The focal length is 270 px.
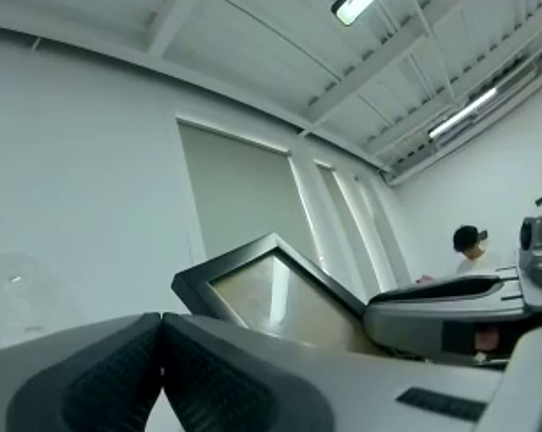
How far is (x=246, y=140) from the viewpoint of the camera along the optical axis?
2251mm

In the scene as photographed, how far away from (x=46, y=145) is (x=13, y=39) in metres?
0.840

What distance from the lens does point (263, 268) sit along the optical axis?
21.2cm

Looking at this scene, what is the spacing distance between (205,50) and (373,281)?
2.828 metres

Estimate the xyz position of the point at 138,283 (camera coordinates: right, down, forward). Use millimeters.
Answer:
(-520, 295, 1000)

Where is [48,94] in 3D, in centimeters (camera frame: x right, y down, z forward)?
(-106.9, -61.6, 91.5)

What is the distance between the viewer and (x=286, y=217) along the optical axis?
2.251 m

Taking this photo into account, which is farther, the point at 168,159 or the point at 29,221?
the point at 168,159

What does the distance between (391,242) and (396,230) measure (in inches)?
10.34

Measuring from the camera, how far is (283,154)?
9.021 ft

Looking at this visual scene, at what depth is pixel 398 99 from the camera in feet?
10.762

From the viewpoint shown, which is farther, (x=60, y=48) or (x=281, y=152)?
(x=281, y=152)

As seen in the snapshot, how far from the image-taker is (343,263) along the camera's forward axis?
2500 mm

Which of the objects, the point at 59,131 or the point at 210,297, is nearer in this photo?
the point at 210,297

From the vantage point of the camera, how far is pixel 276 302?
19.2cm

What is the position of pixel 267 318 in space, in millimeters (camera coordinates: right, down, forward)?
(0, 67, 179)

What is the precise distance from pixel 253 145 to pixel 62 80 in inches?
64.98

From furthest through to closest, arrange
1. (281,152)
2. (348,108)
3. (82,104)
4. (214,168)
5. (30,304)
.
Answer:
(348,108) → (281,152) → (214,168) → (82,104) → (30,304)

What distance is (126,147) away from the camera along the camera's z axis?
119.7cm

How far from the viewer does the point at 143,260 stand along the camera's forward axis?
3.463 ft

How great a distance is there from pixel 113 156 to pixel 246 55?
53.69 inches

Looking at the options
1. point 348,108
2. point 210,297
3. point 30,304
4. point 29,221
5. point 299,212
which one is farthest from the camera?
point 348,108

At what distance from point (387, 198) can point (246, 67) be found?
10.891 feet
